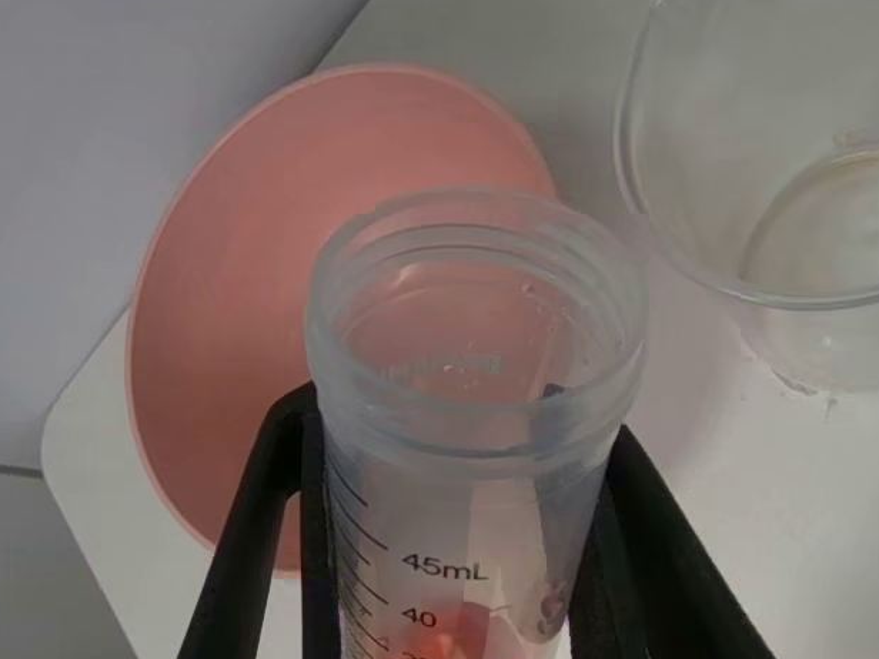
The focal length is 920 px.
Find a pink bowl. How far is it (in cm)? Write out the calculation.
Location: (371, 134)
Edge pixels: (134, 428), (466, 84)
Size in the image = √((466 - 134)² + (428 - 84)²) = 478 px
Physical size ≈ 14.4 cm
Depth = focal length · physical size / size in the image = 920 · 14.4 / 478 = 27.7 cm
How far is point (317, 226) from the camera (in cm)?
31.5
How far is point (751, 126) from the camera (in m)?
0.251
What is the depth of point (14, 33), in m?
0.295
